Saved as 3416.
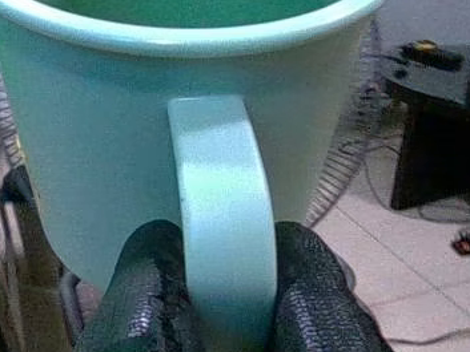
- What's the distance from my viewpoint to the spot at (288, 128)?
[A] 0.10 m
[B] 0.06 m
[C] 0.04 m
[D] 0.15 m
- A
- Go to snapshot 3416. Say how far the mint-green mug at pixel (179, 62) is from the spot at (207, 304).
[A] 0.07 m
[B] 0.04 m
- B
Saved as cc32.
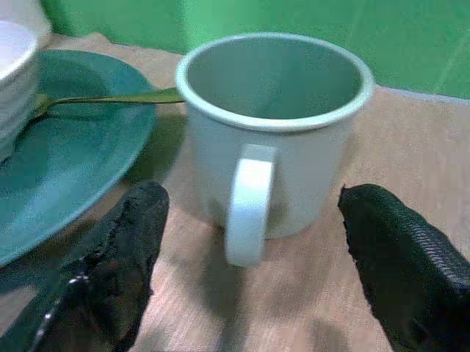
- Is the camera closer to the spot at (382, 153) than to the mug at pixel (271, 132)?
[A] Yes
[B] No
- B
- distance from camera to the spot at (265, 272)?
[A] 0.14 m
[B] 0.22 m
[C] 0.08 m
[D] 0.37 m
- A
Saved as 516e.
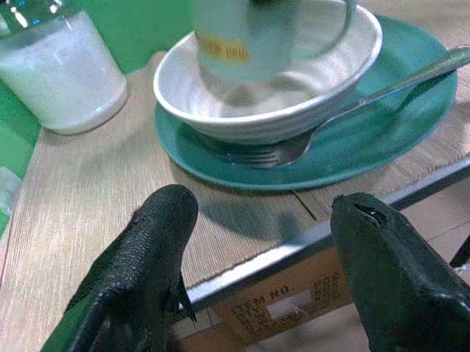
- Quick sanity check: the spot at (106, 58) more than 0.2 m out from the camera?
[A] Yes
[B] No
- A
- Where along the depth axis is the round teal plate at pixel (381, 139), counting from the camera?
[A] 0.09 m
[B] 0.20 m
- B
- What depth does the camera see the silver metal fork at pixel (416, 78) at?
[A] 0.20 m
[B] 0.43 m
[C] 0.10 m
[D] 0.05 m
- A
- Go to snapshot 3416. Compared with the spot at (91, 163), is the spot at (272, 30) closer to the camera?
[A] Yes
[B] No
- A
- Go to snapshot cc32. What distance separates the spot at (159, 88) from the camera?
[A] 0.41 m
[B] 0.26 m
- B
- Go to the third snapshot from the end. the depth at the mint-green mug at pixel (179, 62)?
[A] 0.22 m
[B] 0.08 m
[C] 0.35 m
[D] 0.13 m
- B
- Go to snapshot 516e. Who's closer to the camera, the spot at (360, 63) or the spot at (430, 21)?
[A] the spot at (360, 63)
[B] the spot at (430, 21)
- A
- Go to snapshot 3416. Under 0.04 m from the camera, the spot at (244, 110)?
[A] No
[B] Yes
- A
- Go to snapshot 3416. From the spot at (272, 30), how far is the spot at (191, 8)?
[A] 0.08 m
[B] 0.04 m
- A
